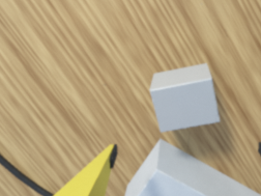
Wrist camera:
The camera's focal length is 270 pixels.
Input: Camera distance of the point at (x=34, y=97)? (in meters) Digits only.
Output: 0.257
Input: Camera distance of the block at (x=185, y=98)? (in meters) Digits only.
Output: 0.193
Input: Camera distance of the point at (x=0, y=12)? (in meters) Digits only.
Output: 0.230
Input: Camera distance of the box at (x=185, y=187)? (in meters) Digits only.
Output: 0.217
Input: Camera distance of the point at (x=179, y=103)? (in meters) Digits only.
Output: 0.195
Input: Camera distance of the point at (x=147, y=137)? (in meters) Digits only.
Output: 0.255
